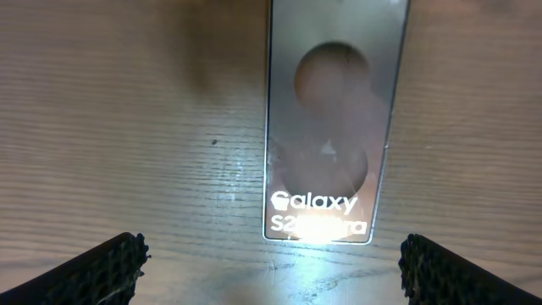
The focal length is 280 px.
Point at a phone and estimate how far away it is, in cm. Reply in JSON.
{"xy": [335, 37], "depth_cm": 16.4}
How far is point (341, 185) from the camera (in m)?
0.19
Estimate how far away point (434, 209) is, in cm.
20.2
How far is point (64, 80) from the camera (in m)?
0.17
